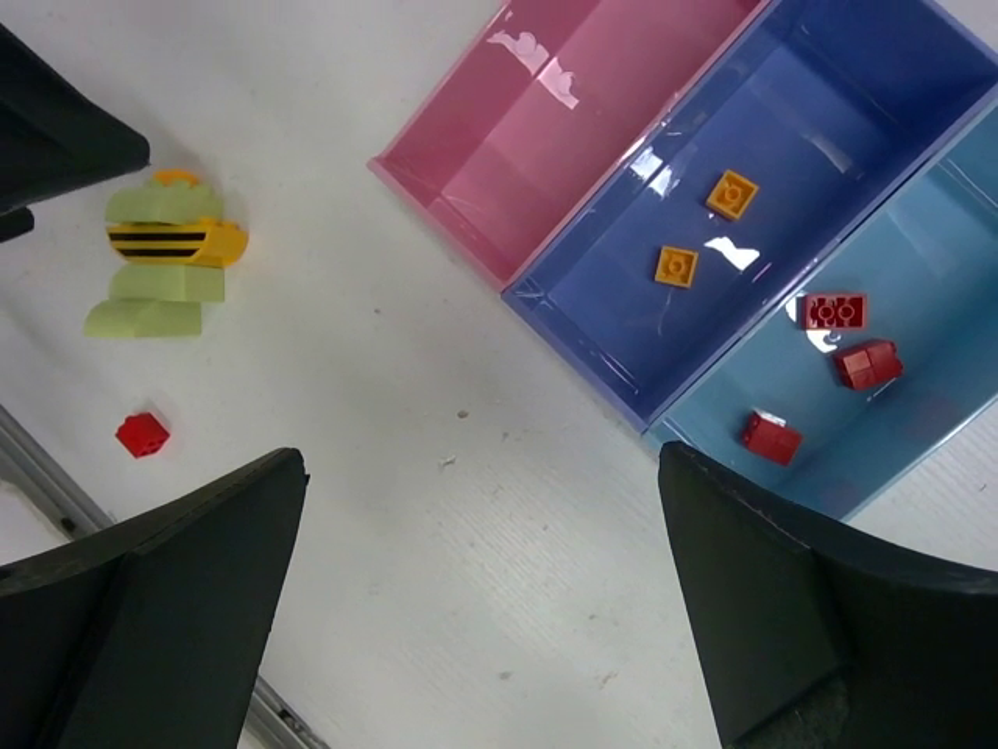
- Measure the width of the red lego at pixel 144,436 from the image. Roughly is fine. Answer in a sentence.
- The width across the red lego at pixel 144,436 works out to 25 mm.
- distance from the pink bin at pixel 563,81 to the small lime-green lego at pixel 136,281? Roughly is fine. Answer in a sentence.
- The Euclidean distance from the pink bin at pixel 563,81 to the small lime-green lego at pixel 136,281 measures 237 mm.
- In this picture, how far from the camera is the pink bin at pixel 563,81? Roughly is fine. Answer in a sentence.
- The pink bin at pixel 563,81 sits 288 mm from the camera.
